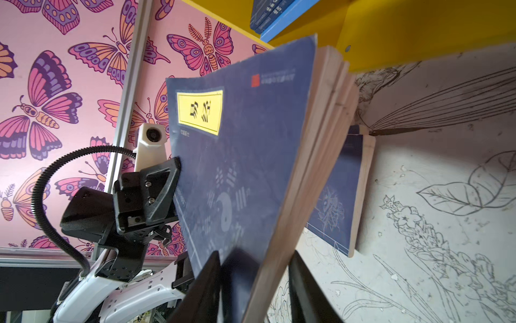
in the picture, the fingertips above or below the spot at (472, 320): Above.
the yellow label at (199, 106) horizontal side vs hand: Left.
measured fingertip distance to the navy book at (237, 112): 0.075 m.
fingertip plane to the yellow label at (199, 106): 0.098 m.
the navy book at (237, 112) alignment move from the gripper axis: Left 0.008 m / up 0.062 m.
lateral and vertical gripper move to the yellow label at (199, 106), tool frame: Left 0.044 m / up 0.053 m.
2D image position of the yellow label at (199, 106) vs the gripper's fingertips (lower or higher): Higher.
